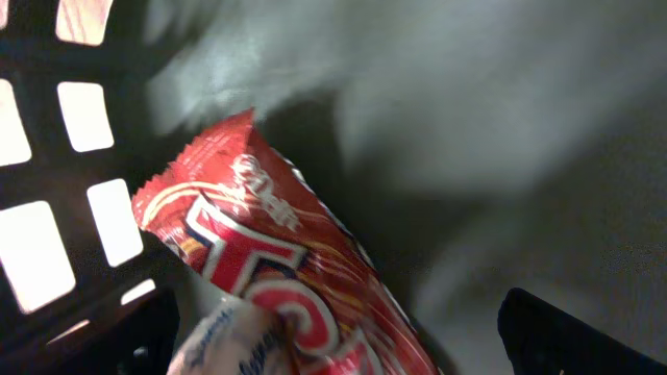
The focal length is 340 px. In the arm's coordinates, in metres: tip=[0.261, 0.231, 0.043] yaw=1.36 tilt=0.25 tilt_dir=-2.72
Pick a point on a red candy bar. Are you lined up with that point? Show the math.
Red candy bar: pixel (230, 207)
Going straight down, the gripper lands at: (332, 307)
Offset right in the image ≈ -0.027 m
Offset up in the image ≈ 0.029 m
Image right, in the arm's axes = (cos(yaw), sin(yaw)) = (cos(1.36), sin(1.36)) = (0.209, 0.978)
Image up, in the arm's axes = (-sin(yaw), cos(yaw)) = (-0.978, 0.209)
Move = offset right * image right + offset up * image up = -0.027 * (0.209, 0.978) + 0.029 * (-0.978, 0.209) = (-0.034, -0.020) m
New position = tip + move = (0.261, 0.231) + (-0.034, -0.020) = (0.227, 0.211) m
Distance to move = sqrt((-0.034)^2 + (-0.020)^2) = 0.039 m
Lined up (within 0.02 m)? 0.039 >= 0.02, so no
